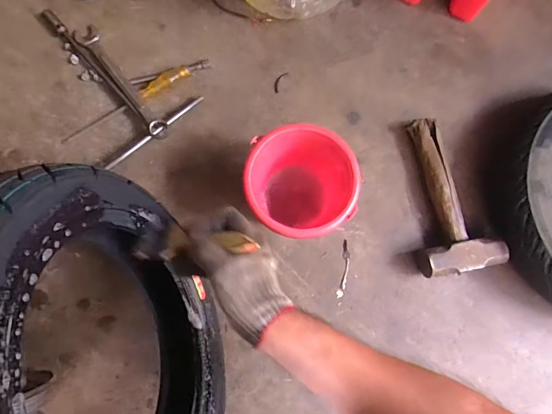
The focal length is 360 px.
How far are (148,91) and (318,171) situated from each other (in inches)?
12.52

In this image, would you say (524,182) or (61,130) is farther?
(61,130)

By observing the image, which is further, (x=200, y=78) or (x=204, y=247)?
(x=200, y=78)

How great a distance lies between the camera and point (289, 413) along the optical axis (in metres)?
0.545

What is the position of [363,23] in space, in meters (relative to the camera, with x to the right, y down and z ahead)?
(0.163, -0.343, 0.675)

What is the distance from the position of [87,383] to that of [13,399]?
1.157 feet

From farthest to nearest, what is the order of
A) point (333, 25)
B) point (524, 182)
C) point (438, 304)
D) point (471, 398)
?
point (333, 25) > point (438, 304) > point (524, 182) > point (471, 398)

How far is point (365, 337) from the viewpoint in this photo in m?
0.562

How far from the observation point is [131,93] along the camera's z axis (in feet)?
1.953

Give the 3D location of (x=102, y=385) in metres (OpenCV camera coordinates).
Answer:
(-0.256, 0.262, 0.531)

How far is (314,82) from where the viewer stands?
2.126ft

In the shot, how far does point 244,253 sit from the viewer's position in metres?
0.342

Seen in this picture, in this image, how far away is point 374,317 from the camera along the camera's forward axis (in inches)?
22.37

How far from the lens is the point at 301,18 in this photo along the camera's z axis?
65.5 cm

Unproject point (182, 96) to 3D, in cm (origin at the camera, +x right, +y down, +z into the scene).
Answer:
(-16.2, -19.3, 62.9)

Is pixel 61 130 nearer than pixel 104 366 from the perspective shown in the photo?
No

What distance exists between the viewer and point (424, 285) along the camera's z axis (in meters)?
0.586

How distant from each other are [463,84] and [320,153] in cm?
33.5

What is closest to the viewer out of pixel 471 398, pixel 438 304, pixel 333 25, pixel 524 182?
pixel 471 398

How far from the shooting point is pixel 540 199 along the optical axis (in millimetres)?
544

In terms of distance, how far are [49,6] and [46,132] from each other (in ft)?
0.790

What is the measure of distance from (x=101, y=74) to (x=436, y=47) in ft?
1.986

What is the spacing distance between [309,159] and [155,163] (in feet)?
0.850
